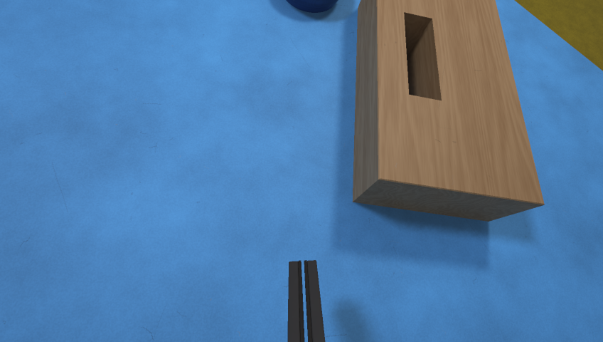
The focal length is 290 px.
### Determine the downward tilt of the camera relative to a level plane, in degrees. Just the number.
66

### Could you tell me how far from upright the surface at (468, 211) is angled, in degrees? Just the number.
0

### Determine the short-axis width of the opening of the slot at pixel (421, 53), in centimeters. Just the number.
1.9

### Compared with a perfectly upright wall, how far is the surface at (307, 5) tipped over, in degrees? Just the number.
16

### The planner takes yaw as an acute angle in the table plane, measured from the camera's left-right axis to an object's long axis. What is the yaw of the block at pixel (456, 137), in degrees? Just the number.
85

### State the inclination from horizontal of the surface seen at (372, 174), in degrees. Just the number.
90

